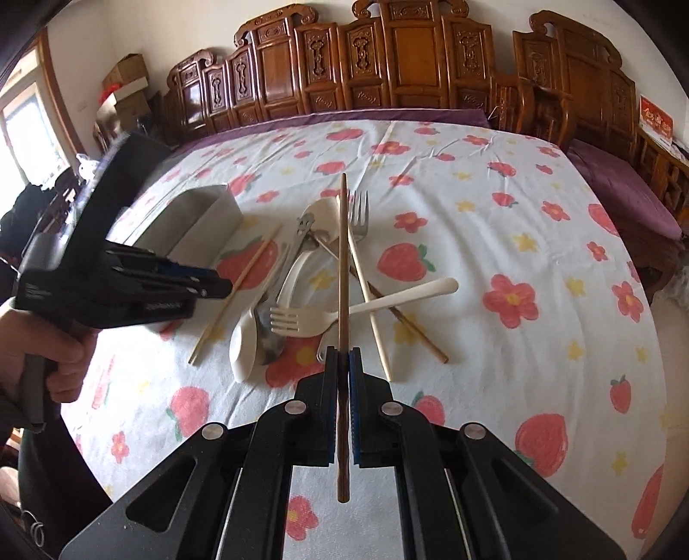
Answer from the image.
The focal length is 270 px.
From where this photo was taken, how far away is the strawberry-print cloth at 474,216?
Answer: 10.6 inches.
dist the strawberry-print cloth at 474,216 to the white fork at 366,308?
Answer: 7.0 inches.
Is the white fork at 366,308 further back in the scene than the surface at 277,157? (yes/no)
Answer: No.
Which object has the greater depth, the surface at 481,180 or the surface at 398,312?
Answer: The surface at 481,180.
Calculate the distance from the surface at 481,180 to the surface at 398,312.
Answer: 9.9 inches.
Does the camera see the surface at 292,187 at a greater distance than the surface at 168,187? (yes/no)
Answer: No.
